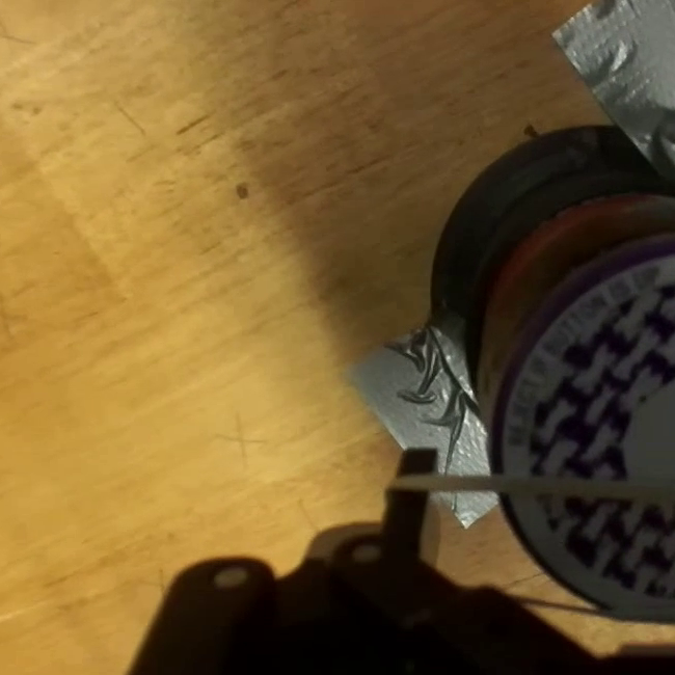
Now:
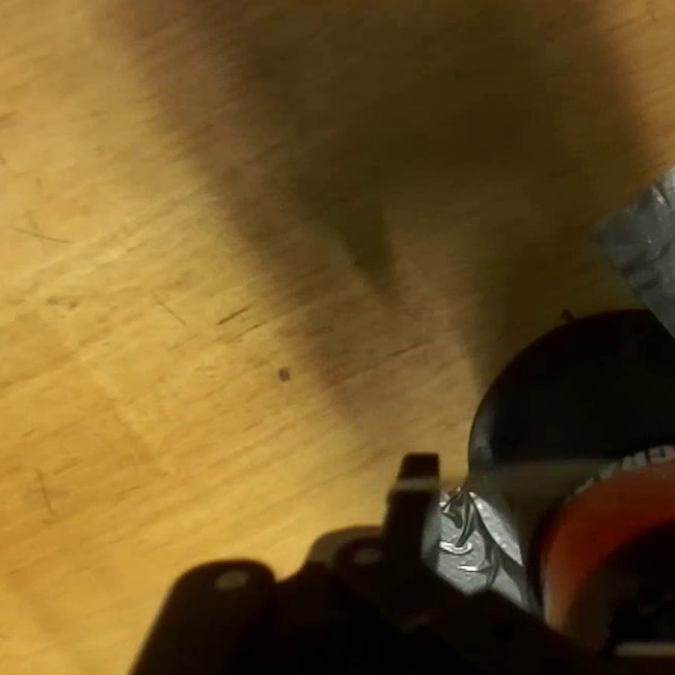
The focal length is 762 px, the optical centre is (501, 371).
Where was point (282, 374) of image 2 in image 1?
[241, 190]
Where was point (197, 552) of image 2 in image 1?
[154, 390]
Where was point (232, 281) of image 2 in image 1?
[191, 87]
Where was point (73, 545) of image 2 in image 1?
[30, 377]
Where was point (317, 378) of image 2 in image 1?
[275, 196]
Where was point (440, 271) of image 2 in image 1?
[399, 79]
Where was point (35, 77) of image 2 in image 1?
out of view
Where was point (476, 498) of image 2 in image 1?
[439, 336]
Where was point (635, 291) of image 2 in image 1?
[600, 104]
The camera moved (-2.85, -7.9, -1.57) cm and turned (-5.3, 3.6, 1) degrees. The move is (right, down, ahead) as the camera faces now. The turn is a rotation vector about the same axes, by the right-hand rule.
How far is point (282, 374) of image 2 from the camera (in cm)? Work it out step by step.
Same point in image 1: (241, 190)
Lens distortion: small
Without the rotation = (241, 190) rotated by (5.3, -3.6, -1) degrees = (174, 113)
Shift in y = 113 - 374 = -261 px
Pixels from centre = 113 - 371 = -258 px
Depth = (focal length · move down - pixels from centre · move ahead) / shift = (762 · (-7.9) - (-258) · (-1.57)) / (-261) = (-6019.8 - 405.06) / (-261) = -6424.86 / (-261) = 24.6 cm
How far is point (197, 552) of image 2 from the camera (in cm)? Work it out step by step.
Same point in image 1: (154, 390)
Lens distortion: small
Without the rotation = (154, 390) rotated by (5.3, -3.6, -1) degrees = (94, 326)
Shift in y = 326 - 552 = -226 px
Pixels from centre = 326 - 371 = -45 px
Depth = (focal length · move down - pixels from centre · move ahead) / shift = (762 · (-7.9) - (-45) · (-1.57)) / (-226) = (-6019.8 - 70.65) / (-226) = -6090.45 / (-226) = 26.9 cm
